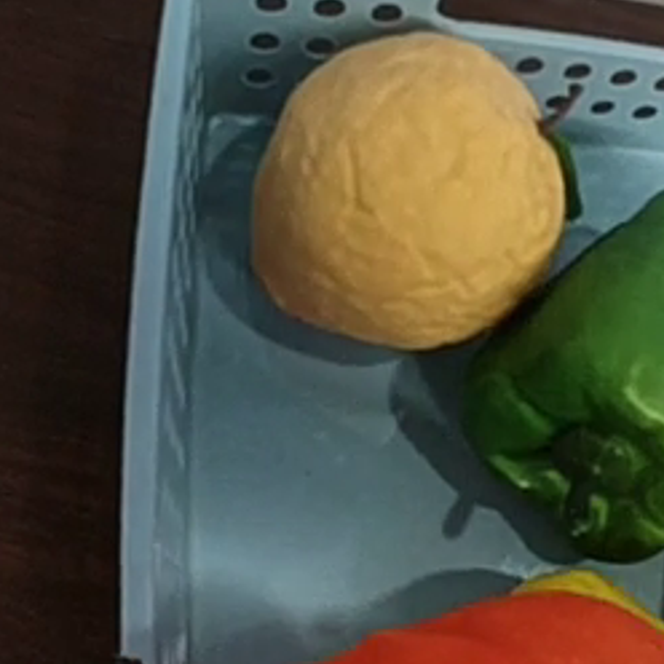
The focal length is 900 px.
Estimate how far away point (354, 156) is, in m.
0.191
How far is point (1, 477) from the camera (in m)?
0.206
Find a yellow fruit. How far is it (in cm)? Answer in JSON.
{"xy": [408, 220], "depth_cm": 19.0}
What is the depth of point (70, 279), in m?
0.231
